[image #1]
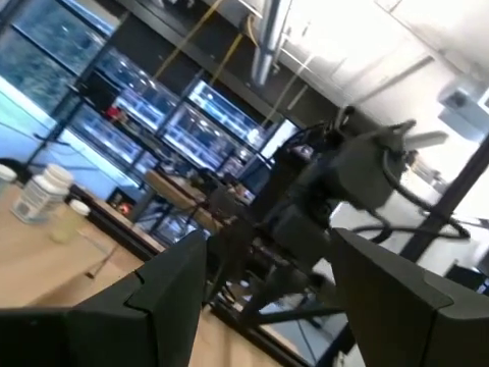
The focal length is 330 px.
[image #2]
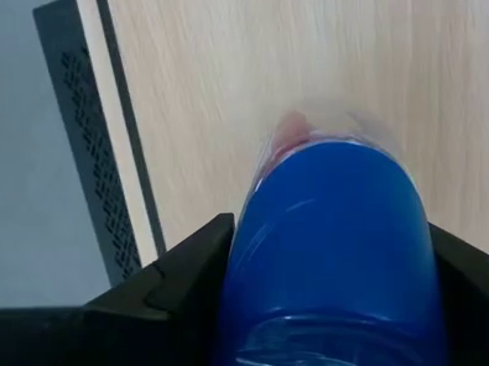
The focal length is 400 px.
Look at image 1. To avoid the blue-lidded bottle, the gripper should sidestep right.
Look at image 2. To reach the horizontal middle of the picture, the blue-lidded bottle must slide left.
